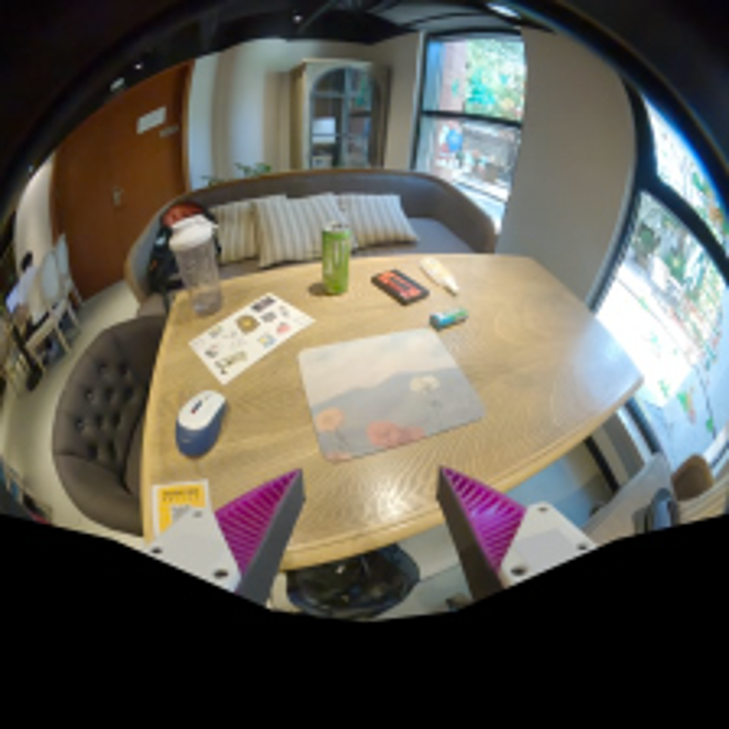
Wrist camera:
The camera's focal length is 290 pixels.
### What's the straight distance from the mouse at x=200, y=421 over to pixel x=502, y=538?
approximately 38.6cm

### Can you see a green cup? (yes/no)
yes

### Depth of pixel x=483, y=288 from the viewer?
approximately 67.9cm

